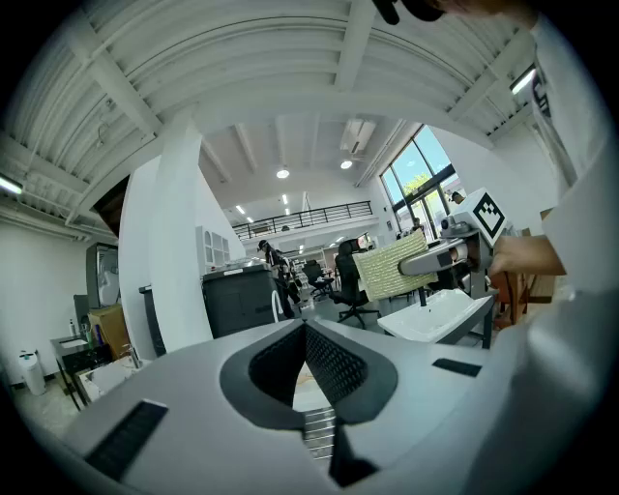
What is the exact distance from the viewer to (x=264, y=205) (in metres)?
6.58

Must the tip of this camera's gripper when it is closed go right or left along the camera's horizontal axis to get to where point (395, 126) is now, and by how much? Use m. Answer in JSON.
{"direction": "right", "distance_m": 2.866}

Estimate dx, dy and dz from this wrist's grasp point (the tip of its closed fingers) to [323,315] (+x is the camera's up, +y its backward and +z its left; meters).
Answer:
(-1.225, -2.403, -0.303)

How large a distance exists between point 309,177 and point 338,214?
7.415 feet

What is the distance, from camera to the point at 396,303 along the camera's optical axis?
2063 mm

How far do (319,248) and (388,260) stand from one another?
6741 millimetres

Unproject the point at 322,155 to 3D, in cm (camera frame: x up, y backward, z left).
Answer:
(399.0, -573.3, -69.9)

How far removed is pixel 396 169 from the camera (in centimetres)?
523.1

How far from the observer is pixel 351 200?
6.96 meters

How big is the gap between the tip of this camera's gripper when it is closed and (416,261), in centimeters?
17.1

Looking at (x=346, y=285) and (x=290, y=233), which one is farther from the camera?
(x=290, y=233)

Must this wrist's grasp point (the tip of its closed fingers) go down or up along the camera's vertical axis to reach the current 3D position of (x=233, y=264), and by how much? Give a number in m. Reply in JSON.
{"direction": "down", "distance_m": 0.086}

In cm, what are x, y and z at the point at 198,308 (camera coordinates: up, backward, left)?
(-38.6, -73.4, 66.2)

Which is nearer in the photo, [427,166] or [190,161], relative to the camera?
[190,161]

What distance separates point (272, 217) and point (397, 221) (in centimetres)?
579.4

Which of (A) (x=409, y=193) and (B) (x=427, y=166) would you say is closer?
(B) (x=427, y=166)

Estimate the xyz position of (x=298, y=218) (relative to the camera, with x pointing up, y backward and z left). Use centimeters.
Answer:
(132.0, -693.2, 39.6)

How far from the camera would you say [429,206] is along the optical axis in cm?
415.6

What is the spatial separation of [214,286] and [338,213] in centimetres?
674.6

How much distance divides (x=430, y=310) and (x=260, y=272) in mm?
1152

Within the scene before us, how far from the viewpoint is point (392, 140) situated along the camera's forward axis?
4128 mm

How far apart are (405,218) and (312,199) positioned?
4212 millimetres

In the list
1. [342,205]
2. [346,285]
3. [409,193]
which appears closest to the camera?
[346,285]

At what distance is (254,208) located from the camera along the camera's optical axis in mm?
6532

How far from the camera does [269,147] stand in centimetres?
493.0

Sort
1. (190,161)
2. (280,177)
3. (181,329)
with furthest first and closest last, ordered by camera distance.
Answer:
(280,177), (190,161), (181,329)

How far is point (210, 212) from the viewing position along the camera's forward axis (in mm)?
2643
